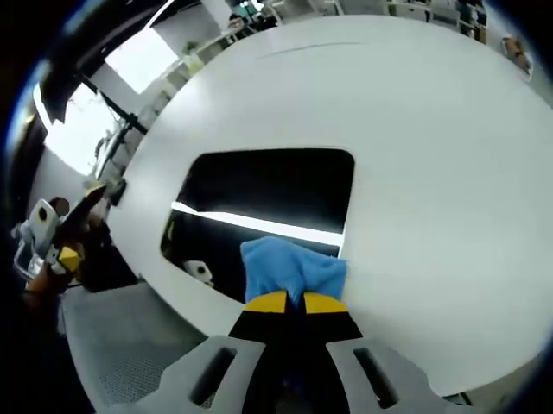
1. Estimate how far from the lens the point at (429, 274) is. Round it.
around 10 centimetres
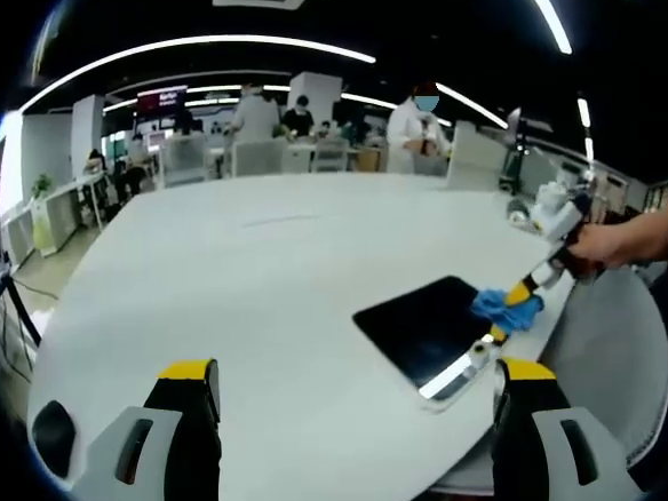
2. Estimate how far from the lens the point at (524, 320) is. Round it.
around 27 centimetres
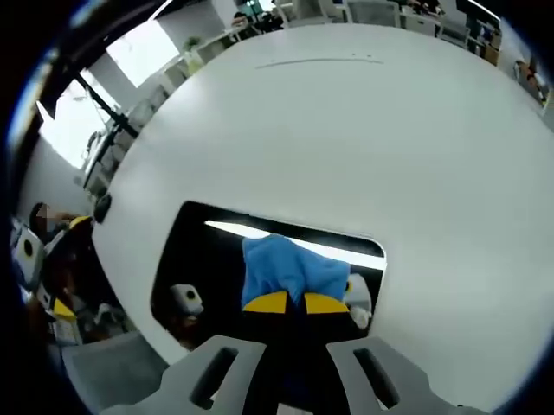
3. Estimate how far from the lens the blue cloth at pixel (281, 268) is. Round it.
around 12 centimetres
